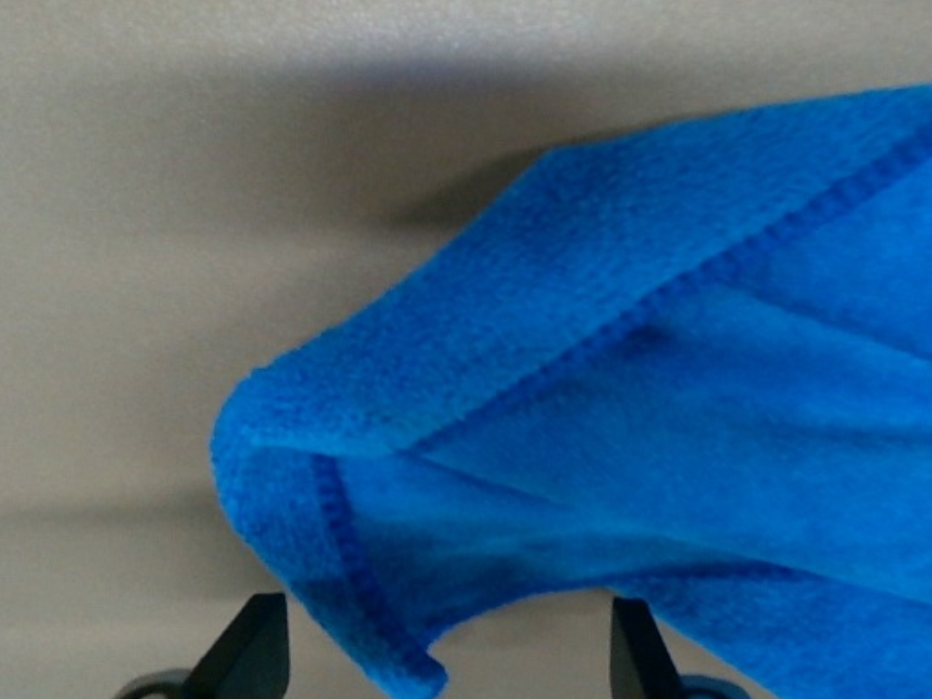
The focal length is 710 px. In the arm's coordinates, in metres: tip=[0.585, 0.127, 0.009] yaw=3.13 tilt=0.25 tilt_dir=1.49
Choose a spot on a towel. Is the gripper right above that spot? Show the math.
Towel: pixel (736, 374)
Spot straight below the gripper: (454, 625)
Gap right in the picture ≈ 0.059 m
Gap up in the picture ≈ 0.062 m
Picture right, in the arm's axes = (cos(yaw), sin(yaw)) = (cos(3.13), sin(3.13)) = (-1.000, 0.012)
Picture up, in the arm's axes = (-sin(yaw), cos(yaw)) = (-0.012, -1.000)
Move = gap right * picture right + gap up * picture up = 0.059 * (-1.000, 0.012) + 0.062 * (-0.012, -1.000) = (-0.060, -0.061) m
Target = tip + move = (0.585, 0.127) + (-0.060, -0.061) = (0.525, 0.066) m
Length of the move = sqrt((-0.060)^2 + (-0.061)^2) = 0.086 m
Lined up (within 0.02 m)? 0.086 >= 0.02, so no
